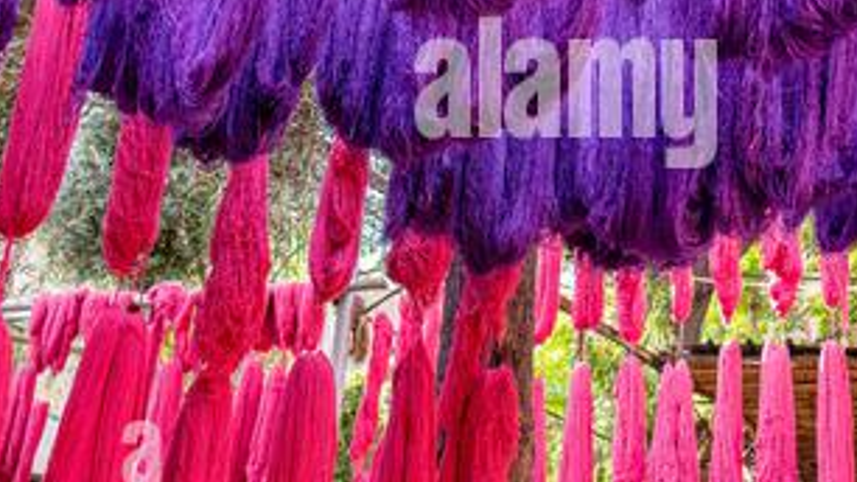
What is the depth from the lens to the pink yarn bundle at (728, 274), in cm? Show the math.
Edges: (726, 235), (727, 323)
Real span across the view ~ 28.2 cm
Span in the image = sqrt((727 - 726)**2 + (323 - 235)**2) = 88 px
Focal length ~ 1160 px
Depth = focal length * real span / span in the image = 1160 * 28.2 / 88 = 371.7 cm
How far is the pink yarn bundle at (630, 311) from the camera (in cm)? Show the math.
Edges: (631, 267), (631, 346)
Real span across the view ~ 25.4 cm
Span in the image = 346 - 267 = 79 px
Depth = focal length * real span / span in the image = 1160 * 25.4 / 79 = 373.0 cm
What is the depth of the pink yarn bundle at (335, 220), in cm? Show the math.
Edges: (351, 145), (324, 303)
Real span across the view ~ 35.6 cm
Span in the image = sqrt((351 - 324)**2 + (303 - 145)**2) = 160 px
Depth = focal length * real span / span in the image = 1160 * 35.6 / 160 = 258.1 cm
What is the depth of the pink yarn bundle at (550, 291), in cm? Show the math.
Edges: (552, 237), (544, 343)
Real span across the view ~ 35.1 cm
Span in the image = sqrt((552 - 544)**2 + (343 - 237)**2) = 106 px
Depth = focal length * real span / span in the image = 1160 * 35.1 / 106 = 384.1 cm
